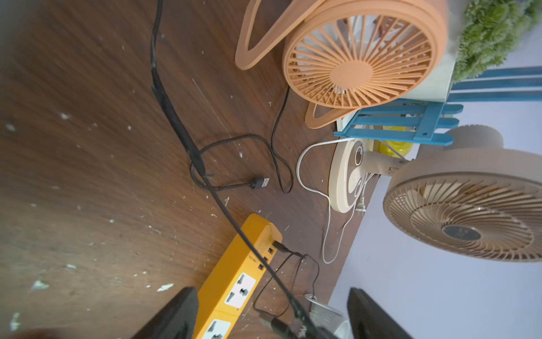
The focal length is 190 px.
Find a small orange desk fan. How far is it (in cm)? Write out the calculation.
Position in the image: (364, 48)
Endpoints: (236, 64), (437, 64)
Apparent span = 437 - 236 = 201 px
Actual span ≈ 16.5 cm
Distance from the camera = focal length * actual span / apparent span = 190 * 16.5 / 201 = 15.6 cm
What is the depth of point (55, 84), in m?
0.107
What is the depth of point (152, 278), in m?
0.175
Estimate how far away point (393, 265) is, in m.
0.640
